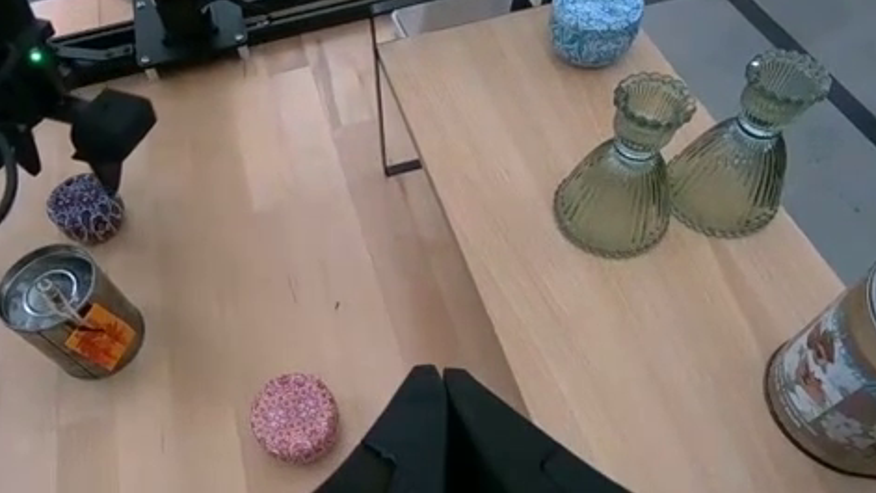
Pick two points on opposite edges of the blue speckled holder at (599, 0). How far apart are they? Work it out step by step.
Physical size ≈ 5.8 cm
Opposite edges: (551, 21), (640, 21)
Size in pixels = 640 - 551 = 89 px
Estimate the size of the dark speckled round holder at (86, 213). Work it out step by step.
Physical size ≈ 6.8 cm
Opposite edges: (60, 183), (113, 235)
Size in pixels = √((113 - 60)² + (235 - 183)²) = 74 px
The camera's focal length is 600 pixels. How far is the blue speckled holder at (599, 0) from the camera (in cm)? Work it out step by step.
Distance from the camera = focal length × physical size / size in pixels = 600 × 5.8 / 89 = 39.1 cm
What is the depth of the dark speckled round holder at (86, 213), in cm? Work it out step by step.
Distance from the camera = focal length × physical size / size in pixels = 600 × 6.8 / 74 = 55.1 cm
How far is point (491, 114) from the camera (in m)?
0.419
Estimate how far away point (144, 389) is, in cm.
49.1
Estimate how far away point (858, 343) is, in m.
0.239
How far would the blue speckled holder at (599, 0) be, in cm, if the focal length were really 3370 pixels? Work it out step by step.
Distance from the camera = focal length × physical size / size in pixels = 3370 × 5.8 / 89 = 219.6 cm
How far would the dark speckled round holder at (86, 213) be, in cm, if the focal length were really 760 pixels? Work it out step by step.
Distance from the camera = focal length × physical size / size in pixels = 760 × 6.8 / 74 = 69.8 cm
